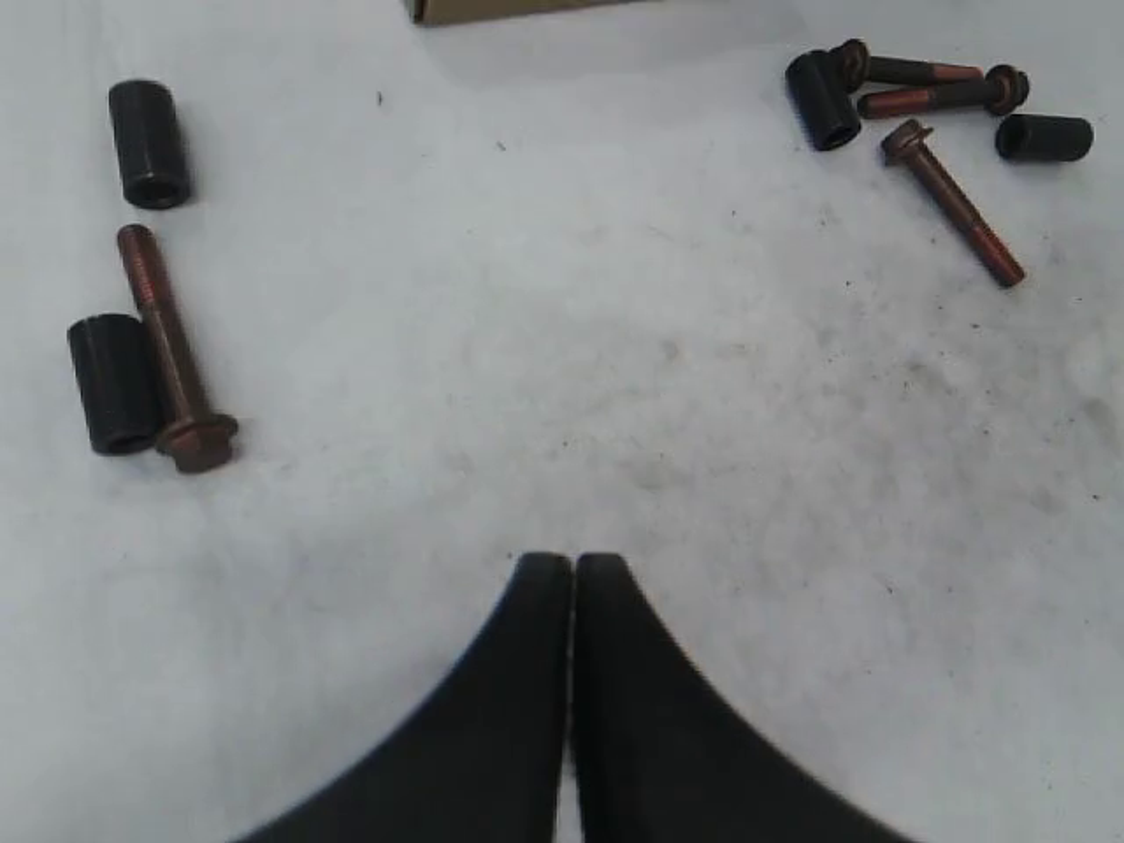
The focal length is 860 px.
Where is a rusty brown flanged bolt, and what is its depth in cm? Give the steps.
Location: (903, 148)
Edges: (895, 130), (1021, 267)
Span in the image = sqrt((1021 - 895)^2 + (267 - 130)^2) = 186 px
Actual span: about 7.0 cm
Distance from the camera = focal length * actual span / span in the image = 860 * 7.0 / 186 = 32.4 cm
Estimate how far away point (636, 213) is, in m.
0.301
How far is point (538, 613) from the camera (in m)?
0.096
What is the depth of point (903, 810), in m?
0.252
